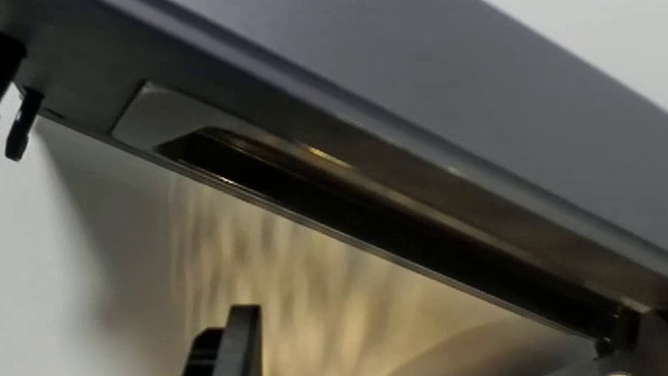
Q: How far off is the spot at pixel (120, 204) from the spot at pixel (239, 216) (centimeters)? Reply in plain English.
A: Straight-line distance, the spot at pixel (239, 216) to the spot at pixel (120, 204): 6.0 cm.
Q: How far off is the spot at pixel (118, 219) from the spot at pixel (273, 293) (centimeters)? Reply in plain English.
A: Straight-line distance, the spot at pixel (273, 293) to the spot at pixel (118, 219): 8.9 cm.
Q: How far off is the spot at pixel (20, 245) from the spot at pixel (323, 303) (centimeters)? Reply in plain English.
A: Straight-line distance, the spot at pixel (323, 303) to the spot at pixel (20, 245): 15.7 cm.
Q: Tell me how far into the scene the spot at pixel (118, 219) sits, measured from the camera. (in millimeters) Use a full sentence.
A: In camera coordinates, the spot at pixel (118, 219) has a depth of 335 mm.
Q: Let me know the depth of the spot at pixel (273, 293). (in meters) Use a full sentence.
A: From the lens, the spot at pixel (273, 293) is about 0.364 m away.
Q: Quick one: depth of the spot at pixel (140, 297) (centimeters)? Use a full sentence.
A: The depth of the spot at pixel (140, 297) is 33.9 cm.
